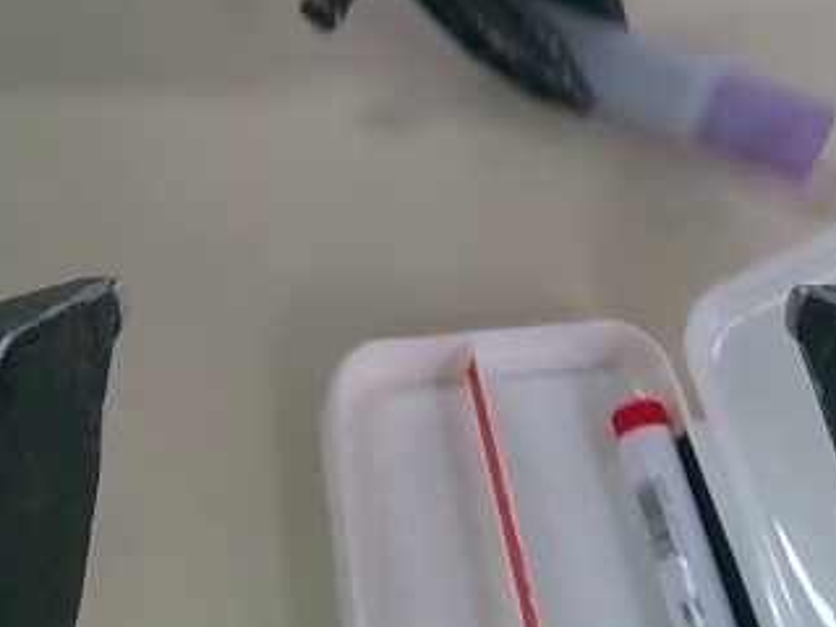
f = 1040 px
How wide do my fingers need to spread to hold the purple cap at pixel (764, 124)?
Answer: ~2.3 centimeters
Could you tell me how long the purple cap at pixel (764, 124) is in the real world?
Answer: ~3.5 centimeters
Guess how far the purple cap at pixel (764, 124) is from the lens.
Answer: ~29.5 centimeters
